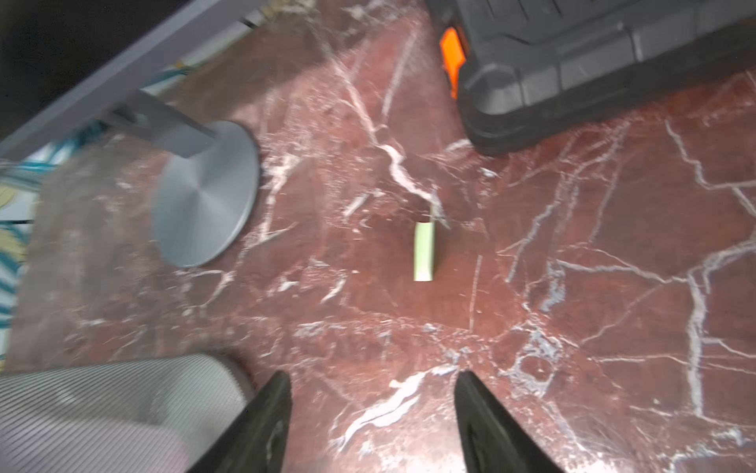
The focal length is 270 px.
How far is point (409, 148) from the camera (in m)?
0.277
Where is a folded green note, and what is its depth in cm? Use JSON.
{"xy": [424, 251], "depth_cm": 22.8}
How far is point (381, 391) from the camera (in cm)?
23.5
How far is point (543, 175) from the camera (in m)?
0.225
